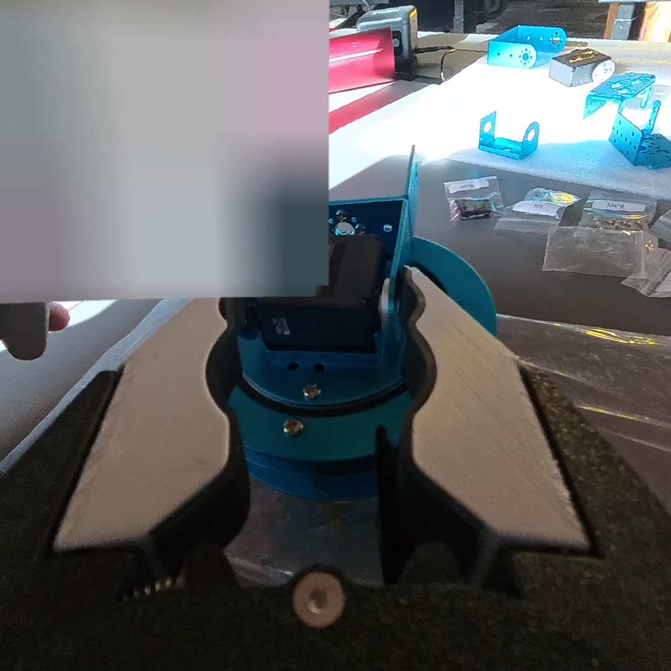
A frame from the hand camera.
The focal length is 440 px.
I want to know how far pixel (168, 331) is from the camera. Roughly is fine. Don't use digits.
Ten centimetres
From the camera's point of view, which is nearer: pixel (275, 501) or pixel (249, 331)?
Pixel (249, 331)
Distance of pixel (568, 12) from the lens? Roughly is fine. Don't use digits.
Three hundred three centimetres
